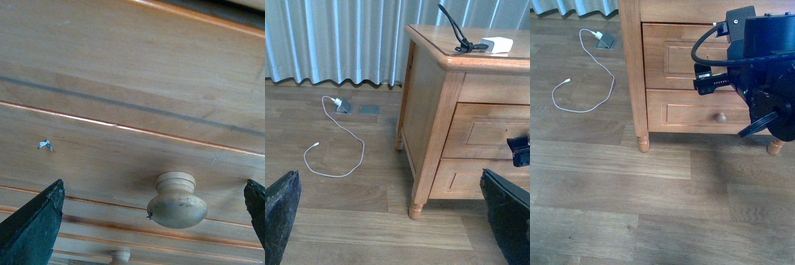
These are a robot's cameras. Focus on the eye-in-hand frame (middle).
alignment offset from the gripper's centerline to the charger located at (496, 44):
right by 238 mm, up by 13 mm
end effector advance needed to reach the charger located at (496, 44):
362 mm
